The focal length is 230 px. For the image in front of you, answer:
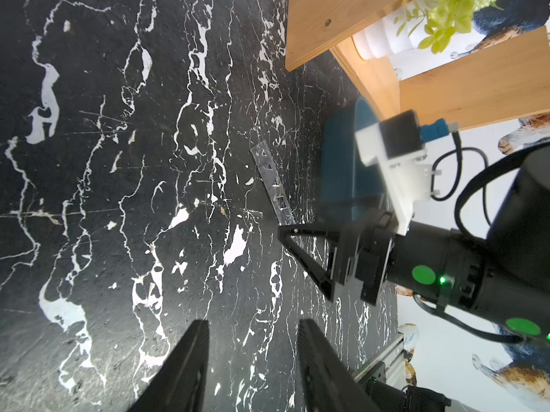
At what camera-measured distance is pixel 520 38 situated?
45.2 cm

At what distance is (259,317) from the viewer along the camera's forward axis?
0.276m

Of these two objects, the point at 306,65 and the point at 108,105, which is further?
the point at 306,65

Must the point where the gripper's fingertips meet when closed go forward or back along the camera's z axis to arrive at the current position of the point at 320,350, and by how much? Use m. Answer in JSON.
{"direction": "back", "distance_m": 0.021}

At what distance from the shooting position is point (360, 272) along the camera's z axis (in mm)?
209

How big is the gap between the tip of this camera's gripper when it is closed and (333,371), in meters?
0.038

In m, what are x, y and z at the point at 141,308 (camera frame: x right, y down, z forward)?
(-0.107, 0.076, 0.175)

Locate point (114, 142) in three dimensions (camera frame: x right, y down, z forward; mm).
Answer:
(-124, -46, 165)

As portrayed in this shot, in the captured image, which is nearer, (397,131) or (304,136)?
(397,131)

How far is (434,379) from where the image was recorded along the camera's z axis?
69.1 centimetres

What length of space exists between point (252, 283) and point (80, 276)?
16.8cm

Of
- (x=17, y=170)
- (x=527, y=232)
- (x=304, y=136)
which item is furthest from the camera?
(x=304, y=136)

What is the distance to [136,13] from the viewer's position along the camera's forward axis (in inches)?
7.14

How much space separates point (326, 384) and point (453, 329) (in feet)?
2.682

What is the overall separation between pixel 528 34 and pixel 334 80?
33.5 centimetres

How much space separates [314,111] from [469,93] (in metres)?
0.336

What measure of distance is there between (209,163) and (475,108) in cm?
54.0

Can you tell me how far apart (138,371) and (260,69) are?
0.329m

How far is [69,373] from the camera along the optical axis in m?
0.140

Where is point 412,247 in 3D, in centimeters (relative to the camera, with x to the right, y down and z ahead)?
(12.2, 3.4, 21.8)

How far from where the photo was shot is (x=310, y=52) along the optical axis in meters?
0.322

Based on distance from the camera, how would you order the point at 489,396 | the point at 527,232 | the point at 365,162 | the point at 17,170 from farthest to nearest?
the point at 489,396 > the point at 365,162 > the point at 527,232 > the point at 17,170

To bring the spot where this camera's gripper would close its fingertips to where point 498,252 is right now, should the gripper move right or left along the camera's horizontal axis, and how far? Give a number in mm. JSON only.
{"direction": "right", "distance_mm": 168}

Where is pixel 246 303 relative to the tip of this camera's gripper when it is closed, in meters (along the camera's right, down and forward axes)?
(-0.026, 0.054, 0.165)

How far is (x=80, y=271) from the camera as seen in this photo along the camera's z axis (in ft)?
0.480

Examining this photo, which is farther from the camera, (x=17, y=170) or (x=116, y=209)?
(x=116, y=209)

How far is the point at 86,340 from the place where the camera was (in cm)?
14.8
